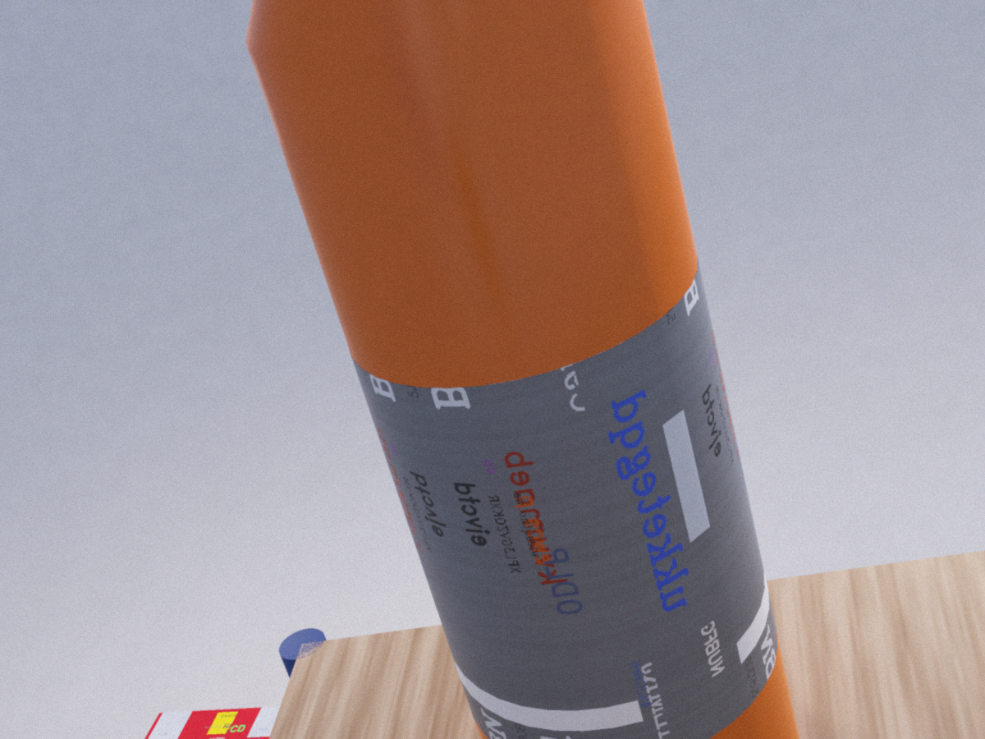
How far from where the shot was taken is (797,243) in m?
1.486

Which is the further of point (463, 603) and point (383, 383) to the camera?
point (463, 603)

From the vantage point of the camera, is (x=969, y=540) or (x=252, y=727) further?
(x=969, y=540)

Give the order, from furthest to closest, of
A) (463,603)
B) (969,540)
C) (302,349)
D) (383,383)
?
(302,349) > (969,540) > (463,603) > (383,383)

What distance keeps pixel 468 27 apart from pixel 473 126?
20mm

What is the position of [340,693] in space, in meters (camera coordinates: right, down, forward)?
(-0.051, 0.109, 0.502)

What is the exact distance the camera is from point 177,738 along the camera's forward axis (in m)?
0.948

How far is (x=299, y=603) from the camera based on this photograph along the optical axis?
1.150 m

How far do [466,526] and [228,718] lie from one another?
0.649m

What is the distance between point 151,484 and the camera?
138.5cm

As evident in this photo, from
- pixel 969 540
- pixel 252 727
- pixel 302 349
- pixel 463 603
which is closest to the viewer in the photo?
pixel 463 603

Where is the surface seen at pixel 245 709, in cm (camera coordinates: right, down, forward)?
(-15.9, 21.8, 95.7)

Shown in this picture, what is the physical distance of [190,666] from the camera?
1114 mm

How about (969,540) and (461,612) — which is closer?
(461,612)

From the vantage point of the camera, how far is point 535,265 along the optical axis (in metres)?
0.316

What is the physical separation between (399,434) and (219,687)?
2.559 ft

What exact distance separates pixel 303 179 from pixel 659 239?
80 millimetres

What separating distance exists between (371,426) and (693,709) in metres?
1.014

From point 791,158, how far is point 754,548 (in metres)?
1.354

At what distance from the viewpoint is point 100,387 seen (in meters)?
1.616

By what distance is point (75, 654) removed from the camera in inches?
45.99

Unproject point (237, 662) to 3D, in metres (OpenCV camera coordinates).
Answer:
(-0.188, 0.216, 1.103)

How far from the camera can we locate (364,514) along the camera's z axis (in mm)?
1241
